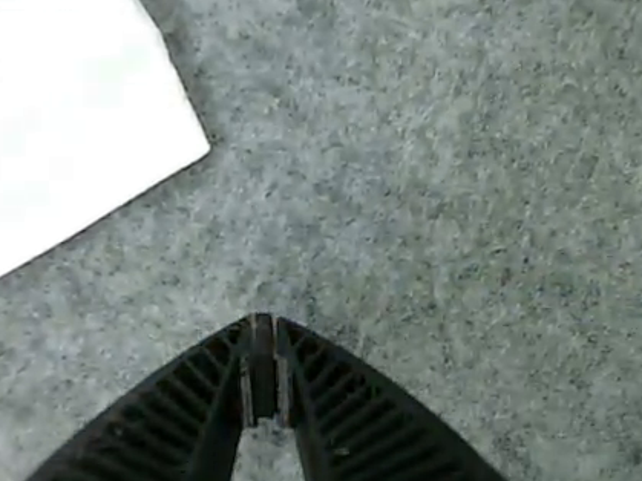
range pixel [226, 2] to pixel [69, 219] (inches): 2.2
pixel [549, 120] z distance from camera (inches): 6.2
pixel [356, 261] / pixel [419, 271] distance (inches): 0.6
pixel [218, 138] depth (from camera) (inches): 5.8
pixel [598, 123] depth estimate (inches): 6.3
est. distance pixel [598, 123] to pixel [218, 138] (inches): 3.4
